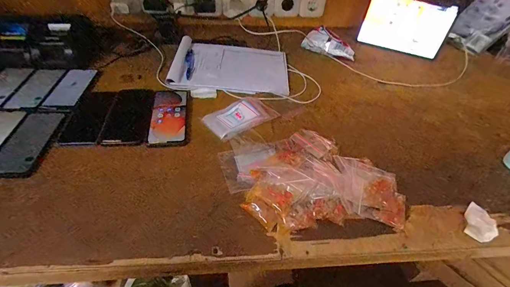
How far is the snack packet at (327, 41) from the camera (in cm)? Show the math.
Edges: (301, 42), (354, 59)
True size ≈ 17.3 cm
Size in pixels = √((354 - 301)² + (59 - 42)²) = 56 px
Focal length ≈ 270 px
Distance = focal length × true size / size in pixels = 270 × 17.3 / 56 = 83.4 cm
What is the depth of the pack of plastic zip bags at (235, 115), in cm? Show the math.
Edges: (201, 120), (279, 115)
True size ≈ 17.1 cm
Size in pixels = √((279 - 201)² + (120 - 115)²) = 78 px
Distance = focal length × true size / size in pixels = 270 × 17.1 / 78 = 59.2 cm
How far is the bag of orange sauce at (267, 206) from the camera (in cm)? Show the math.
Edges: (247, 192), (284, 226)
True size ≈ 8.3 cm
Size in pixels = √((284 - 247)² + (226 - 192)²) = 50 px
Distance = focal length × true size / size in pixels = 270 × 8.3 / 50 = 44.8 cm
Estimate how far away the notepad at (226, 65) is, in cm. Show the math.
Edges: (172, 60), (288, 80)
True size ≈ 32.1 cm
Size in pixels = √((288 - 172)² + (80 - 60)²) = 118 px
Distance = focal length × true size / size in pixels = 270 × 32.1 / 118 = 73.4 cm
